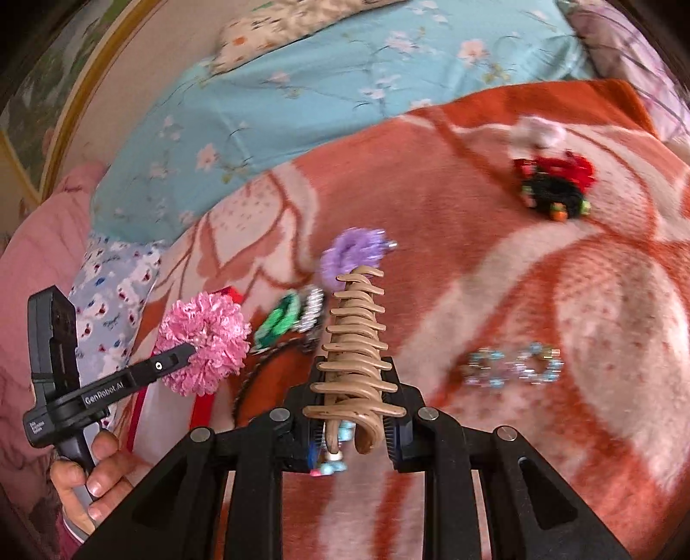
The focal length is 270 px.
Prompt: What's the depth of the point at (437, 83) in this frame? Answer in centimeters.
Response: 35.6 centimeters.

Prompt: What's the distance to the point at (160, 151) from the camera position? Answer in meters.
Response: 0.415 meters.

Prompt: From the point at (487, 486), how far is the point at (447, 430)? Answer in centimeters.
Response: 2.3 centimeters.

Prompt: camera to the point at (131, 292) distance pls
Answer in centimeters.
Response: 52.2 centimeters.

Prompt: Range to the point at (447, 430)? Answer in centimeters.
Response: 6.8 centimeters.

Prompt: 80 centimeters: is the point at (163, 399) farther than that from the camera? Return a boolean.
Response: False

